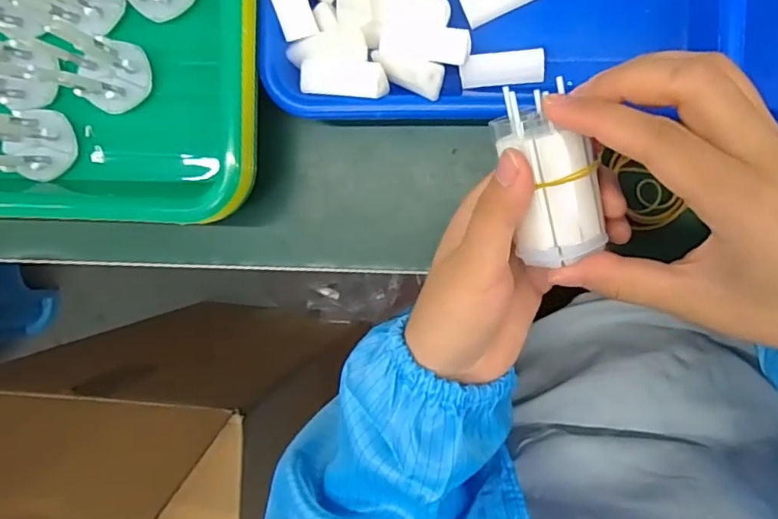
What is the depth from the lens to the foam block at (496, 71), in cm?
31.2
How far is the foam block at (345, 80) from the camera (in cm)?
30.2
